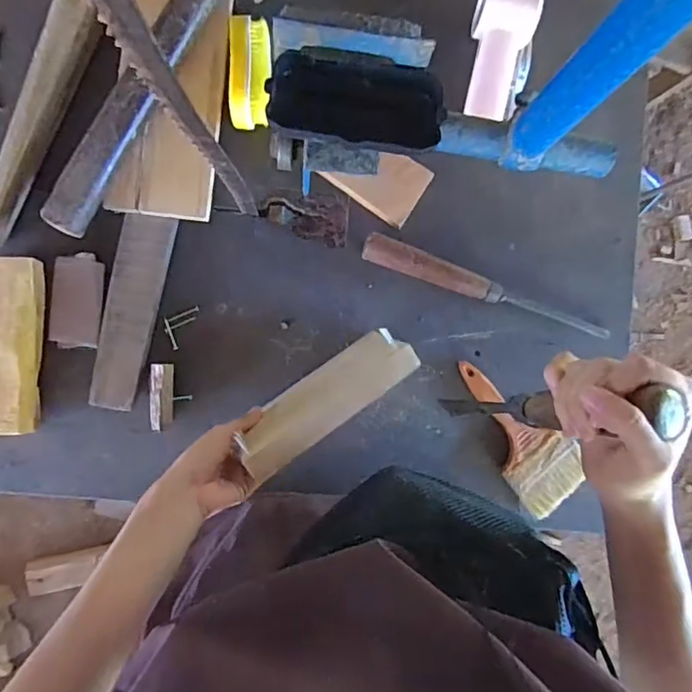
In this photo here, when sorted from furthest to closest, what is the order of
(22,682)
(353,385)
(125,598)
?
(353,385)
(125,598)
(22,682)

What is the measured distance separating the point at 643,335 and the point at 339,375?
1255 mm

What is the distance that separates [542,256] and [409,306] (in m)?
0.174

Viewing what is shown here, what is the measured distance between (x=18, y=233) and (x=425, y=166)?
1.462ft

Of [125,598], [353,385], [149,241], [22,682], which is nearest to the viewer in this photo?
[22,682]

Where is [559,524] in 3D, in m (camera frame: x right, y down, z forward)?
(0.240, 0.200, 0.609)

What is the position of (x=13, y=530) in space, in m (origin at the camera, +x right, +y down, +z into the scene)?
(-0.780, 0.434, 1.275)

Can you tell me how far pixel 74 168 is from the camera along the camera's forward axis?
526 millimetres

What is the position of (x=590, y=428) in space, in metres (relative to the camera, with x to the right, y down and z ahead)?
(0.150, 0.050, 0.333)

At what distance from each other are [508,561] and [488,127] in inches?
12.08

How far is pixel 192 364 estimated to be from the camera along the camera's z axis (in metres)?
0.588

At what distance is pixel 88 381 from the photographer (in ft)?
1.884

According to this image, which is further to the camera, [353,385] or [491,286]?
[491,286]

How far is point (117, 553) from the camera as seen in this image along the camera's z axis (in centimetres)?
41.9

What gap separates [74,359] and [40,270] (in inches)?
3.80

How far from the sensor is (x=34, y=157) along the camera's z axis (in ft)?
1.852

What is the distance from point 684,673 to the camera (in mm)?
348

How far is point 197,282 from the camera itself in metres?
0.585

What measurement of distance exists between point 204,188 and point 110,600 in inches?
15.44

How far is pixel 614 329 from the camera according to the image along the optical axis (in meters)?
0.637

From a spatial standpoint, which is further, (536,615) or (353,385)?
(353,385)

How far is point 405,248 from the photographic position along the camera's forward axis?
59.3 centimetres
